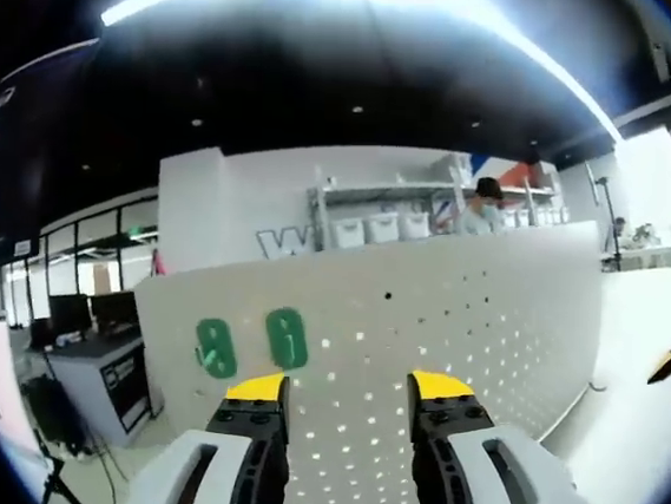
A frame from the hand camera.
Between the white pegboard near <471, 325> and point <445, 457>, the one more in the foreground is point <445, 457>.
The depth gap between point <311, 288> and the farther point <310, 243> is 97.9 inches.
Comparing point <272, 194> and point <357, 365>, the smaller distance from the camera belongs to point <357, 365>.
